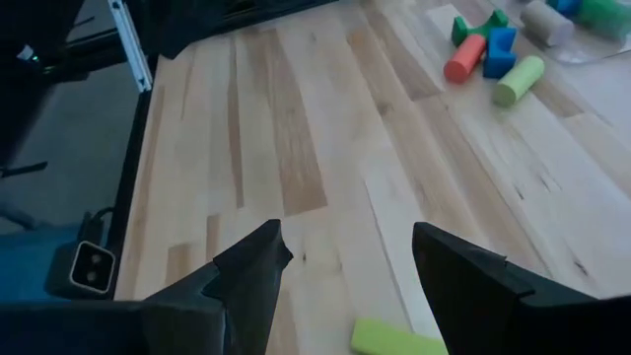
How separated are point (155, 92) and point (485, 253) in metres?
0.55

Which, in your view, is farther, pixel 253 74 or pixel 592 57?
pixel 253 74

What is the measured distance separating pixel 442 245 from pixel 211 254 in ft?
0.94

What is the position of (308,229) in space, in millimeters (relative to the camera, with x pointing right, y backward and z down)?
(-13, -322, 49)

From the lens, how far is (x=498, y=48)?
379 millimetres

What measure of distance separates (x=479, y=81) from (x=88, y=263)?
0.47 meters

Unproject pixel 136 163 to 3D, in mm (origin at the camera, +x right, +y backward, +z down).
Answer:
(-243, -418, -22)

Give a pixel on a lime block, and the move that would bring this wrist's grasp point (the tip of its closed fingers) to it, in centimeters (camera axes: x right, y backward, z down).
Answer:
(386, 338), offset (4.0, -13.3, 10.2)

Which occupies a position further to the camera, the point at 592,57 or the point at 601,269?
the point at 592,57

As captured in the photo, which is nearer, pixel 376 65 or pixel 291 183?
pixel 291 183

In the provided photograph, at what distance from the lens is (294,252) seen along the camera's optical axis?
0.31 meters

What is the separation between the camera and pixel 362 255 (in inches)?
11.67

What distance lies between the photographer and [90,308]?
3.5 centimetres

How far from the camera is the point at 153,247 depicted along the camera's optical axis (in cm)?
34.3

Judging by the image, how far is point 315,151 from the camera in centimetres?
37.8

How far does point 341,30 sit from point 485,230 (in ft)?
1.25

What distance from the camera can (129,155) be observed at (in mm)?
431

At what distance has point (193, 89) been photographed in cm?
49.3
